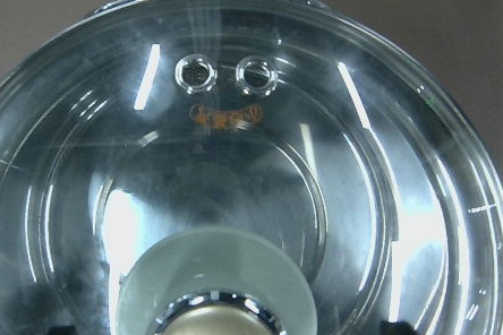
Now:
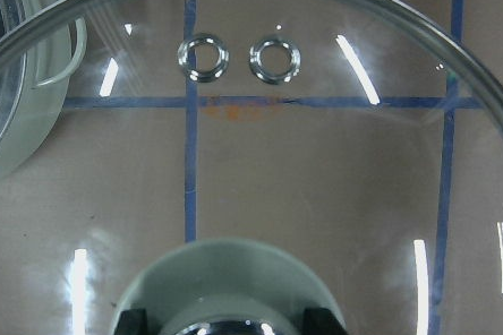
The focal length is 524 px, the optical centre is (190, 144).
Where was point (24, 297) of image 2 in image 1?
out of view
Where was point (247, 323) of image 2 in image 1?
moved
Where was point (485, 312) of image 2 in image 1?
out of view
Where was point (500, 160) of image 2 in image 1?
out of view
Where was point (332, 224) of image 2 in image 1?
out of view
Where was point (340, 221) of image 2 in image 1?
out of view
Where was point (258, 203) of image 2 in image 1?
out of view
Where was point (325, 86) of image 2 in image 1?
out of view
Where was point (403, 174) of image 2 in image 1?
out of view
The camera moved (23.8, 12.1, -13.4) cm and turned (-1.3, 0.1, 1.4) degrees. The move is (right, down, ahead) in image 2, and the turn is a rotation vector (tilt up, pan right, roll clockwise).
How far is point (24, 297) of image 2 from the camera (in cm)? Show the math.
Same point in image 1: out of view, so can't triangulate
Estimated depth: about 50.5 cm
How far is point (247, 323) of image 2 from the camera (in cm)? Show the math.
Same point in image 1: it moved, so can't triangulate
Estimated depth: about 12.7 cm
